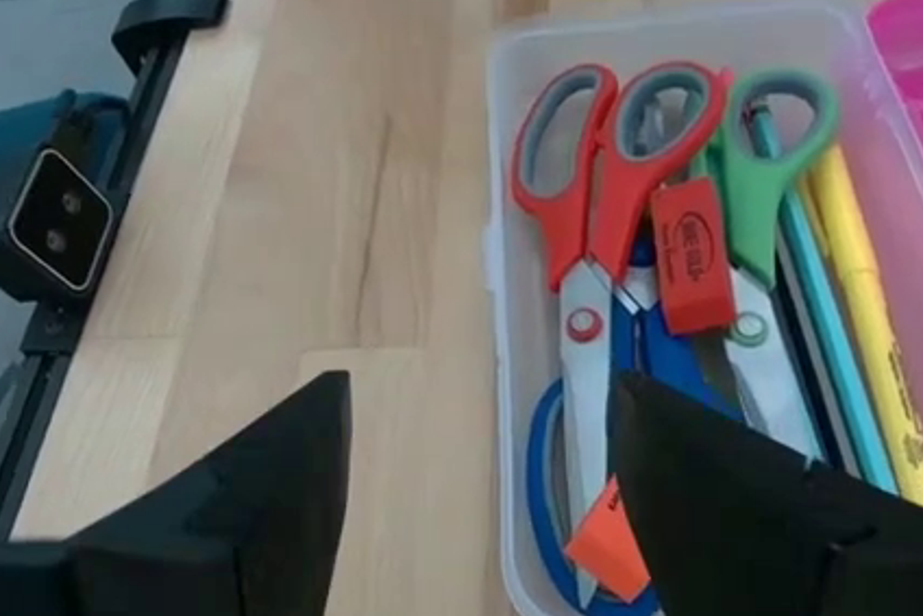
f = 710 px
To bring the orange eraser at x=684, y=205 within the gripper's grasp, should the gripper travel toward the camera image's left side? no
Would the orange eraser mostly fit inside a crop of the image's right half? yes
